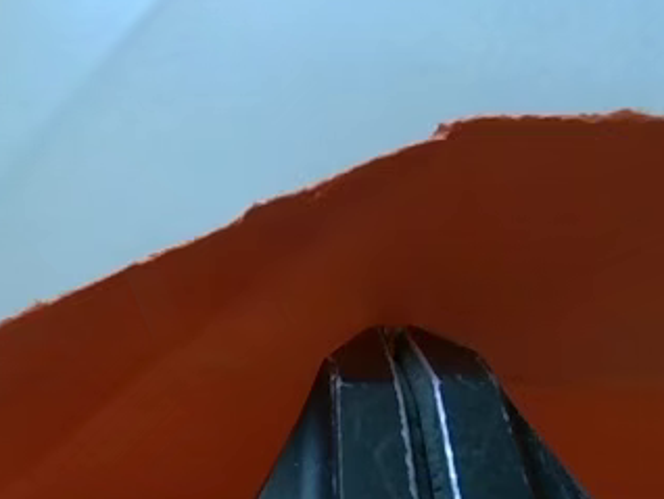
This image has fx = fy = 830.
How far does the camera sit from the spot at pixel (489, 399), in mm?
75 millimetres, roughly.
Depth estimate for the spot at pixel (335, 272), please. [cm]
Looks like 8.6 centimetres.
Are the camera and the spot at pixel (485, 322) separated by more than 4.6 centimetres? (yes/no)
Yes.
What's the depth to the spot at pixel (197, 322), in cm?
Approximately 8.8 centimetres.
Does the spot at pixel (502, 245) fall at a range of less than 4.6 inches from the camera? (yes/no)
Yes.
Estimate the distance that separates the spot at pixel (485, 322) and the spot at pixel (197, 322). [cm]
Somewhere around 3.3 centimetres.
